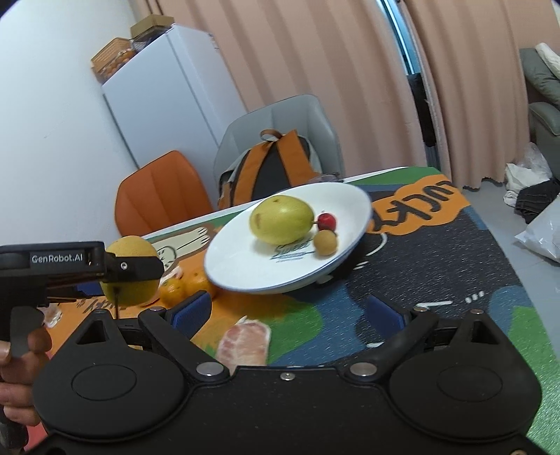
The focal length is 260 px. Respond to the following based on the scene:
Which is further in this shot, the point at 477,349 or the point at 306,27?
the point at 306,27

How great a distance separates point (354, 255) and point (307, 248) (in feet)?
0.19

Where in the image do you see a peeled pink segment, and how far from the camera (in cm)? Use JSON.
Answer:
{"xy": [245, 343], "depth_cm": 19.9}

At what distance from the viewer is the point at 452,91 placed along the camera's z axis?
1.09 m

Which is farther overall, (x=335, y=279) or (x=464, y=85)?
(x=464, y=85)

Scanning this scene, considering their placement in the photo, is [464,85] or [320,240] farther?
[464,85]

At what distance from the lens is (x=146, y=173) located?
3.624ft

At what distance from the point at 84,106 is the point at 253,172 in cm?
100.9

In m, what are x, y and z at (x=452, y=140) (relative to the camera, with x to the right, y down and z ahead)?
(0.970, -0.532, 1.248)

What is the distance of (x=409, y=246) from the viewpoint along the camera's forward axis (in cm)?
24.9

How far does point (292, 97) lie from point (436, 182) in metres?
0.62

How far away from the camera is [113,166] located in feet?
3.48

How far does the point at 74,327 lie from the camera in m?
0.36

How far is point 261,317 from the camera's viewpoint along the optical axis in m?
0.24

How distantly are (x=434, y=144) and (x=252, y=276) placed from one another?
5.081ft

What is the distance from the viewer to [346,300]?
225 millimetres

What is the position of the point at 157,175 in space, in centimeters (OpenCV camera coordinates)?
(-60.8, -26.0, 109.4)

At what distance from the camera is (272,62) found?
1237 mm
